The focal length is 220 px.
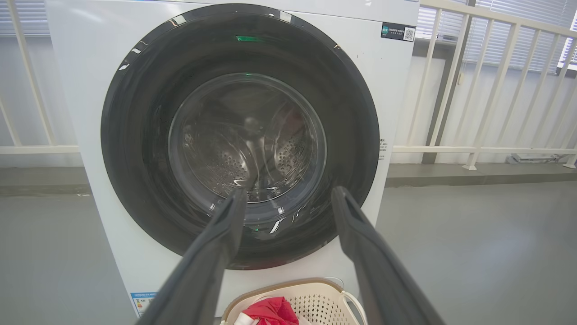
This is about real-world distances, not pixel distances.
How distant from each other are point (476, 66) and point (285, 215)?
1796 millimetres

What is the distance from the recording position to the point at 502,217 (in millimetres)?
1183

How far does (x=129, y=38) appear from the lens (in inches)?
13.30

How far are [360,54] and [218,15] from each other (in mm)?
248

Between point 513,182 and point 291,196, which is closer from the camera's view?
point 291,196

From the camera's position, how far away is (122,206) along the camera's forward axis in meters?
0.433

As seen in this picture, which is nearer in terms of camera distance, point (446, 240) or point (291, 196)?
point (291, 196)

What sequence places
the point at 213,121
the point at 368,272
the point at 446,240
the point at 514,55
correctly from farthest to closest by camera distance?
the point at 514,55
the point at 446,240
the point at 213,121
the point at 368,272

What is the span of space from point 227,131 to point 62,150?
58.91 inches

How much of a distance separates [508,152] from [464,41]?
993 millimetres

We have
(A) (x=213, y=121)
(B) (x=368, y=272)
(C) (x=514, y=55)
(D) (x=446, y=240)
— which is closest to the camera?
(B) (x=368, y=272)

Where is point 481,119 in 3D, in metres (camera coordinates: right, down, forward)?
(1.450, -0.423, 1.618)

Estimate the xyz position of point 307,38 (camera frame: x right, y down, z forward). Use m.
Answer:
(0.027, -0.209, 0.331)

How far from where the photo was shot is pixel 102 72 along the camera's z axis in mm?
348

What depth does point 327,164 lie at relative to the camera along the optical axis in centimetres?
45.6

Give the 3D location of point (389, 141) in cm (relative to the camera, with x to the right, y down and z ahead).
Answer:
(21.4, -7.2, 47.3)

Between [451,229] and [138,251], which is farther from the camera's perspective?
[451,229]

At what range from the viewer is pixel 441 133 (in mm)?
1668

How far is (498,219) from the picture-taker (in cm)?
116.5

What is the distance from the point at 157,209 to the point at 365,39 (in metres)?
0.501

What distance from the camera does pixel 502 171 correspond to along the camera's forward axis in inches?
64.42

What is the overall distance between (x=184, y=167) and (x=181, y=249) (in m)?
0.169

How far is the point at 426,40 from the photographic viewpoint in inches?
53.05
